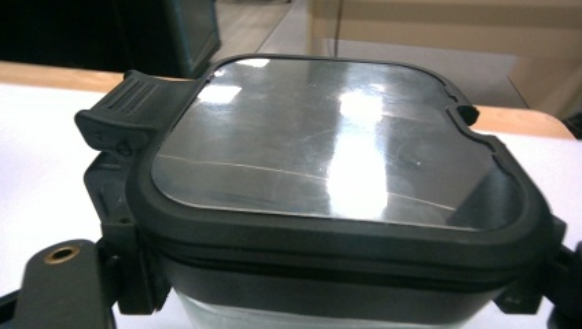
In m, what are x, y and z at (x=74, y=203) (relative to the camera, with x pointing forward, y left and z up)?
(0.205, 0.149, -0.027)

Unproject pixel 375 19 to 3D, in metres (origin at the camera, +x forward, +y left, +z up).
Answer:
(0.919, -0.266, 0.451)

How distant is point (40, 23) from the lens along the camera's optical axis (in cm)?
110.1

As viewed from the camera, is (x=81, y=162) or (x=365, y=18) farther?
(x=365, y=18)

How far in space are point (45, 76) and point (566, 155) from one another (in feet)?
1.764

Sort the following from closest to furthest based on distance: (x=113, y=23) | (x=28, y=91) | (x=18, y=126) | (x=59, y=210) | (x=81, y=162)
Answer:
(x=59, y=210)
(x=81, y=162)
(x=18, y=126)
(x=28, y=91)
(x=113, y=23)

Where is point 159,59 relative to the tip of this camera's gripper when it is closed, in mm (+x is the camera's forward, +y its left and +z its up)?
(1094, 537, 438)

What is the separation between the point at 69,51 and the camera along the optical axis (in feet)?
3.804

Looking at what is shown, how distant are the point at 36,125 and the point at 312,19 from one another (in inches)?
36.09

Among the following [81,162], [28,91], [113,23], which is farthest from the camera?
[113,23]

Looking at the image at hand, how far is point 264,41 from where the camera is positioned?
5.400ft

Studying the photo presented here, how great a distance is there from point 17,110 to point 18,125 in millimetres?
32

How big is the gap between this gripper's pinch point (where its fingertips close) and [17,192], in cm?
23.1

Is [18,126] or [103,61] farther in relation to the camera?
[103,61]

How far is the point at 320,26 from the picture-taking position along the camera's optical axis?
3.321 ft

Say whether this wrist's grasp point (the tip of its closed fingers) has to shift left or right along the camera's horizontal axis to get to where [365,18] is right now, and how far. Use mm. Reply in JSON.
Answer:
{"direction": "right", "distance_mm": 229}

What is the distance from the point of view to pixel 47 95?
0.319 metres

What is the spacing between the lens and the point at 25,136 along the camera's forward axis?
26.4cm

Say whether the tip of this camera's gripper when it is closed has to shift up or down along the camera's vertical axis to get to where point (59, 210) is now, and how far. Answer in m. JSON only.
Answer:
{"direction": "down", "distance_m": 0.023}

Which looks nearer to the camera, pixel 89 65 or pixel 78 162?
pixel 78 162

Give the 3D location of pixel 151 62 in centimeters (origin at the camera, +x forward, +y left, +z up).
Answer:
(121.2, 56.4, 42.1)

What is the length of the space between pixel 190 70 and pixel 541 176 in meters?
1.311

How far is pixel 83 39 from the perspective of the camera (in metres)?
1.124

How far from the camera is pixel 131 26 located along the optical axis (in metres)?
1.118

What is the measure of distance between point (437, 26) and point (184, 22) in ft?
3.181

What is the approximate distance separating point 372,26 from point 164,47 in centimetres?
79.8

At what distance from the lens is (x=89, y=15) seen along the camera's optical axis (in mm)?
1067
